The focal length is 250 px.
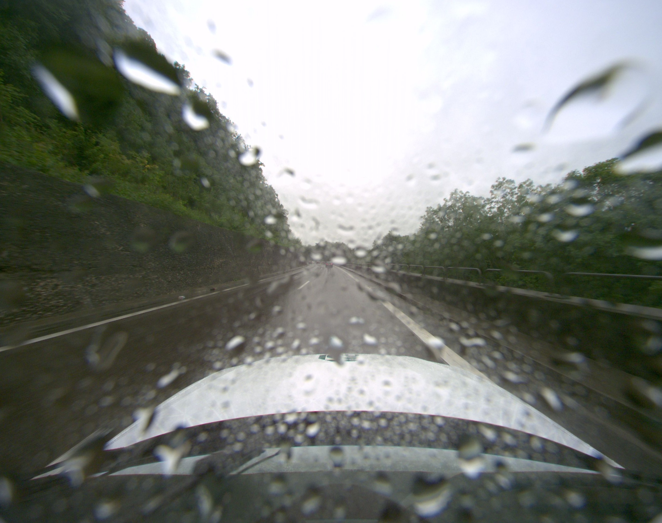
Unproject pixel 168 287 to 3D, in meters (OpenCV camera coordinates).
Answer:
(-7.64, 1.23, 11.36)

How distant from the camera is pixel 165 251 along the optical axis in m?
11.8

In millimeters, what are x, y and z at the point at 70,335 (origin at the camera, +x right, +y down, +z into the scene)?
(-5807, 1623, 5421)

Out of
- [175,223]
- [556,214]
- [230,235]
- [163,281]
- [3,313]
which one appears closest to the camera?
[3,313]

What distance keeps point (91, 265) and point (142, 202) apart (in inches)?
217

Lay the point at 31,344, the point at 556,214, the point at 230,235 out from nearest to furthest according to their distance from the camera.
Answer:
1. the point at 31,344
2. the point at 556,214
3. the point at 230,235

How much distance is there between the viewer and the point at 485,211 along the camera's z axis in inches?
1033

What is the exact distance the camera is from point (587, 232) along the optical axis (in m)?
13.3

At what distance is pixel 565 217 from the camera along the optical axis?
50.5 ft

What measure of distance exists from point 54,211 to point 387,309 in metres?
10.4

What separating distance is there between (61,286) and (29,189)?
280cm

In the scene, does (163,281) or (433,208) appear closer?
(163,281)

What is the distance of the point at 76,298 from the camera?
7.31 m

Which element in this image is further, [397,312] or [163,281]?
[163,281]

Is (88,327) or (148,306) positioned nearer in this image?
(88,327)

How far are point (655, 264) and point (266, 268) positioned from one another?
27.8 metres

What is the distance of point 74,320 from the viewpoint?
6.48m

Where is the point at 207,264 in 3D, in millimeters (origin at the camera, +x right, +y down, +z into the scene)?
(-7995, 269, 15420)

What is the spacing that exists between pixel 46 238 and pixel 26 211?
0.80m

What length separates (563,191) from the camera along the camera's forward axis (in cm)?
1640

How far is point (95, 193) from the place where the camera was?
905 centimetres

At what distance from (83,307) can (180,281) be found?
4931 mm

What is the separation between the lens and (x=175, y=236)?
12.9m
